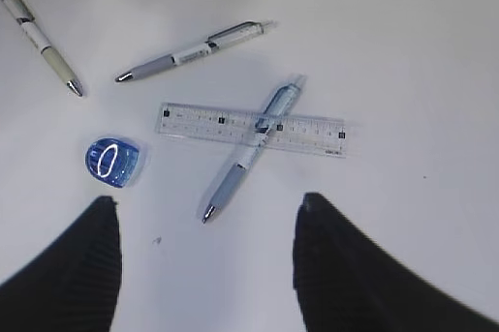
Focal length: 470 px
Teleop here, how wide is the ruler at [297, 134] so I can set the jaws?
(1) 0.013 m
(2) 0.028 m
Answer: 2
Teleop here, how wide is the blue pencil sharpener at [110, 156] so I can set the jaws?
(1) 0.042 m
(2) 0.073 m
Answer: 1
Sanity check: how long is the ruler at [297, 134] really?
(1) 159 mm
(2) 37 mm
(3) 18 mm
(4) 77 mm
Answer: 1
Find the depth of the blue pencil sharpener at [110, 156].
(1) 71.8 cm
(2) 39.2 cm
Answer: 2
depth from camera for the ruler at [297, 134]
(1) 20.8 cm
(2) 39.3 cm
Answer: 2
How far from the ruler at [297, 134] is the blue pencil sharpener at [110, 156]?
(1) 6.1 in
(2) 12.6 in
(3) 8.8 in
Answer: 1
